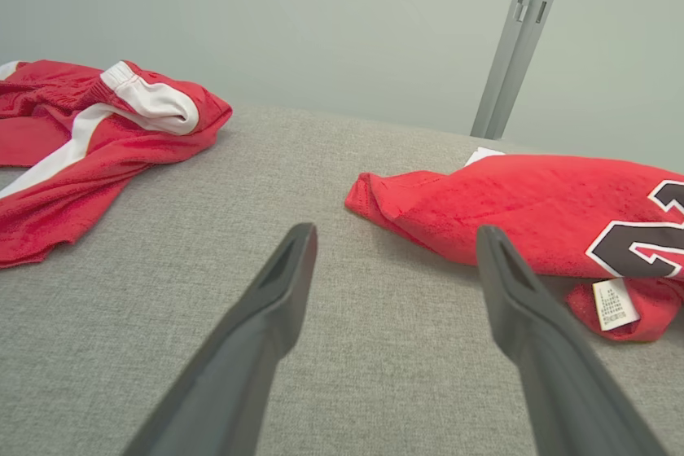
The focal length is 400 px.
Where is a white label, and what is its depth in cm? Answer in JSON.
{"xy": [614, 304], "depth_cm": 22.9}
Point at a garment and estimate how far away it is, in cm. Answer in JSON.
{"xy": [89, 124], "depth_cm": 27.7}
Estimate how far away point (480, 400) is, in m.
0.194
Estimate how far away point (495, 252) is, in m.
0.095
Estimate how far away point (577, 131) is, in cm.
82.0
